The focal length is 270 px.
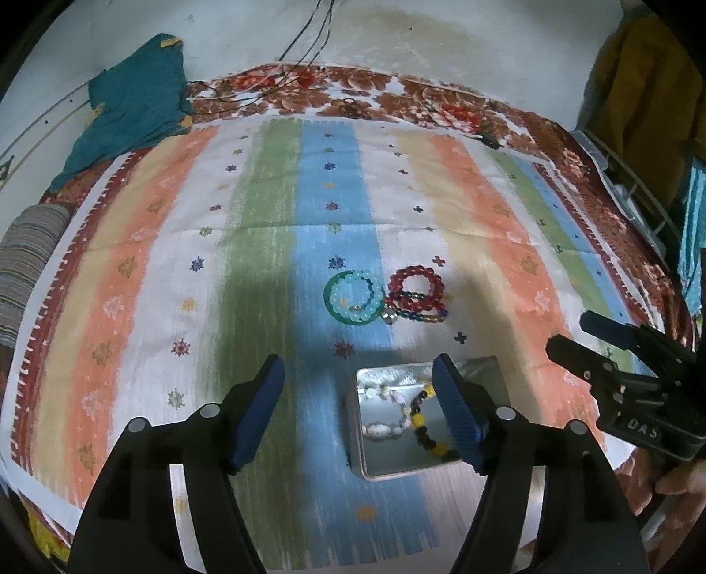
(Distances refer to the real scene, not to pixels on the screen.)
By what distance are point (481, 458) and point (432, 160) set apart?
603 millimetres

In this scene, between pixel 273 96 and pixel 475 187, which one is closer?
pixel 475 187

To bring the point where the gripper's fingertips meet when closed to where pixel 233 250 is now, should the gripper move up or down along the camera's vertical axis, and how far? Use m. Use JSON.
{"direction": "up", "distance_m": 0.090}

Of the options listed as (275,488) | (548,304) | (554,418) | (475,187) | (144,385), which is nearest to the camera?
(275,488)

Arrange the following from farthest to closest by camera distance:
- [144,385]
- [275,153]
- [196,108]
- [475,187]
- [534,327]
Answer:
[196,108] → [475,187] → [275,153] → [534,327] → [144,385]

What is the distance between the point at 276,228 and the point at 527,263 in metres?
0.415

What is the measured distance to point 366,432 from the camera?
9.44 inches

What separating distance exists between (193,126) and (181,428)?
765 millimetres

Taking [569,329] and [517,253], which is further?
[517,253]

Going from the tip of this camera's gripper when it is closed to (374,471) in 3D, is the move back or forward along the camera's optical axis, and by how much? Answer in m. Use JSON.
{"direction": "forward", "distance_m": 0.088}

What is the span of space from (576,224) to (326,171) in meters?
0.660

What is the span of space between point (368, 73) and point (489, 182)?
22.50 inches

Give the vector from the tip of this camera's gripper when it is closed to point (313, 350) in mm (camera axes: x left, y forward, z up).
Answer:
(46, 151, -28)

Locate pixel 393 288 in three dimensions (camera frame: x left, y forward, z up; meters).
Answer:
(-0.045, 0.339, 0.004)

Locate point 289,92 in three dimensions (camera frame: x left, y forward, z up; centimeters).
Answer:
(20.8, 64.1, 60.0)

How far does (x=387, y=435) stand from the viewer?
24.0 centimetres

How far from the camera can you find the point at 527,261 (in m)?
0.411

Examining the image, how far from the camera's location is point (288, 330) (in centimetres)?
28.8

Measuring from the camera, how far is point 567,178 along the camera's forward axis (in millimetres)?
715

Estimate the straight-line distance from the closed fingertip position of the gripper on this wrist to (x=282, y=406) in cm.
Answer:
15.2

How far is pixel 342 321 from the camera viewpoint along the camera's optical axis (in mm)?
306

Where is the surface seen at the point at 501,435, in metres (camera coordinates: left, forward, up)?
(-0.045, 0.067, -0.045)

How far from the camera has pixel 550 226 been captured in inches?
19.73

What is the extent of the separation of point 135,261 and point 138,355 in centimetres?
15.3

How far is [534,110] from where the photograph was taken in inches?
31.28

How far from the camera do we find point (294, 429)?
0.752ft

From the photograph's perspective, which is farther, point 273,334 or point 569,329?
point 569,329
